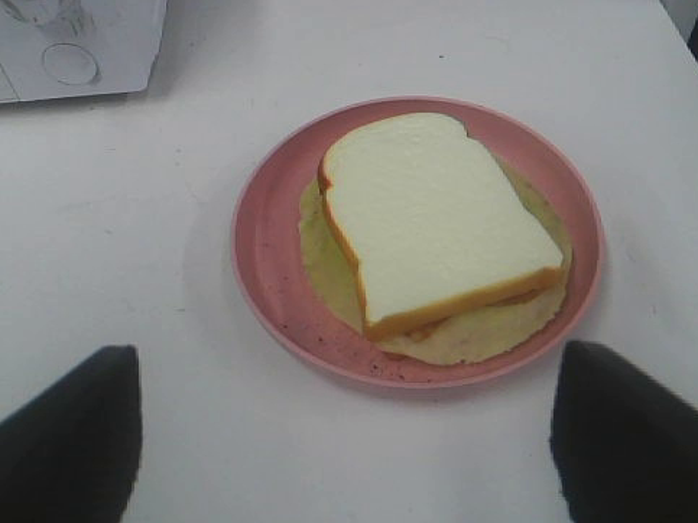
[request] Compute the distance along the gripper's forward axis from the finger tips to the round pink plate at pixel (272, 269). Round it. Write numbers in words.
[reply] Twenty-eight centimetres
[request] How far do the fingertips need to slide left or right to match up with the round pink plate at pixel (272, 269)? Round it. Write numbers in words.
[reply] Left four centimetres
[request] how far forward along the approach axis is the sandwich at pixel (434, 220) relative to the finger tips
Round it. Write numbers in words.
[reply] Twenty-five centimetres
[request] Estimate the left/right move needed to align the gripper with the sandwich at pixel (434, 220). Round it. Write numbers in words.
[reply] Right five centimetres
